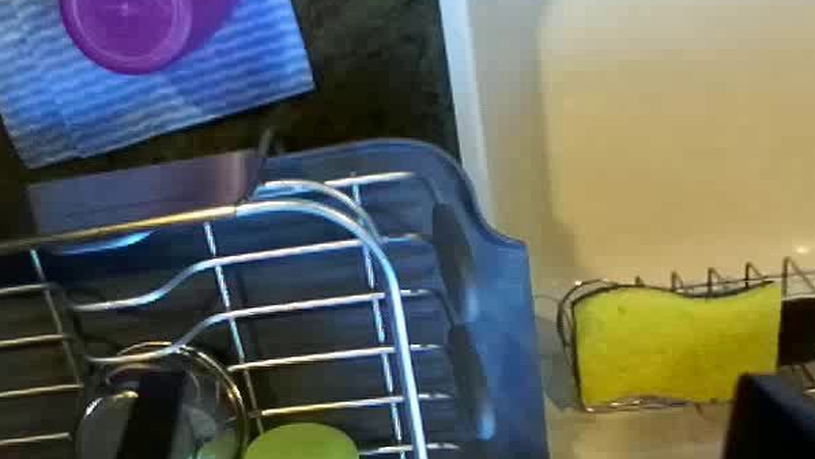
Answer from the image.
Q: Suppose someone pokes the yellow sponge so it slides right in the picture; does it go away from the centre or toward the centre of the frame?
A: away from the centre
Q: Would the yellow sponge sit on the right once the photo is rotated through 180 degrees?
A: no
